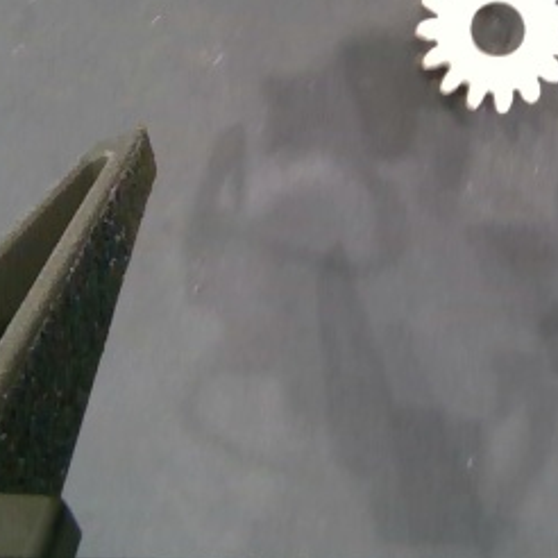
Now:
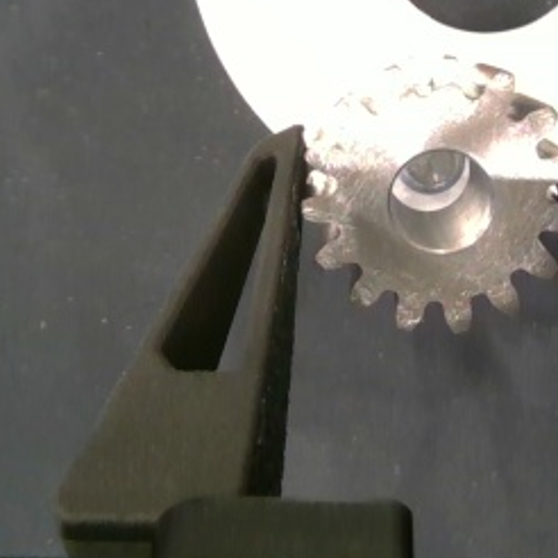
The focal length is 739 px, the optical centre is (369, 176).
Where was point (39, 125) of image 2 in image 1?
out of view
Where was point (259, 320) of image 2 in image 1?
on the gripper
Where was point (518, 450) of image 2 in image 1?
out of view
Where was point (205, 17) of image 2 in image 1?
out of view
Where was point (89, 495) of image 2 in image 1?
on the gripper
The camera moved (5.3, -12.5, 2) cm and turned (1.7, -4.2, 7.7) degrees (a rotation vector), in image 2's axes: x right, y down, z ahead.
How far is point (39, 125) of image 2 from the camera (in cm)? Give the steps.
In image 1: out of view, so can't triangulate
Depth ≈ 18.4 cm
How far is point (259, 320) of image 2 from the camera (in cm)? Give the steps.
In image 1: it moves with the camera, so can't triangulate
Depth ≈ 8.3 cm
